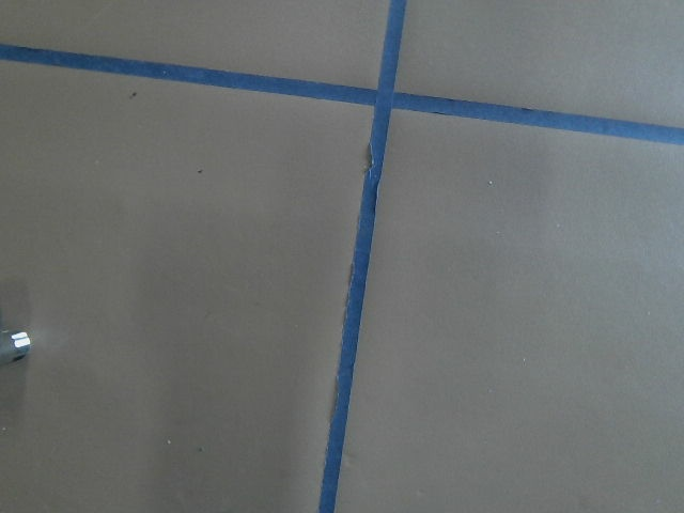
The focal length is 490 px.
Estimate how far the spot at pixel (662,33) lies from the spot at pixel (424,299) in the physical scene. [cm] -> 22.3 cm.
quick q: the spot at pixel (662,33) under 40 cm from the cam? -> Yes.
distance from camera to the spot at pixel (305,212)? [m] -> 0.316 m.
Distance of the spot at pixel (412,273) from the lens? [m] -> 0.314 m.
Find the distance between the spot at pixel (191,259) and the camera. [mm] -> 319 mm.
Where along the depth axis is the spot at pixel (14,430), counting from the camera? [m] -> 0.324 m.
